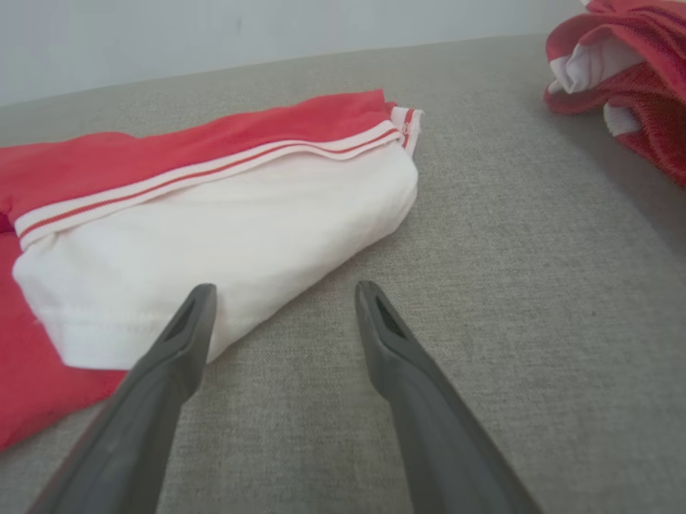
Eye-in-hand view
At what distance from the camera does point x=674, y=450 appear?
(A) 17.8 cm (B) 9.8 cm
B

What is the distance between the camera and point x=642, y=268?
(A) 26.9 cm (B) 13.0 cm (C) 18.7 cm (D) 9.1 cm
B

How far is point x=481, y=18 from me, looking through this camera?
(A) 20.2 cm (B) 41.8 cm (C) 29.1 cm
B

Tell me the distance from the viewpoint to point x=595, y=35.
(A) 25.5 cm (B) 15.0 cm
B

Say the depth of point x=672, y=468.
(A) 9.5 cm (B) 17.5 cm
A

What depth does the camera see point x=223, y=410 at?
(A) 10.0 cm (B) 6.3 cm
A

how far away is point x=649, y=184 from the camera in this shot
(A) 33.1 cm (B) 7.6 cm (C) 15.9 cm
C

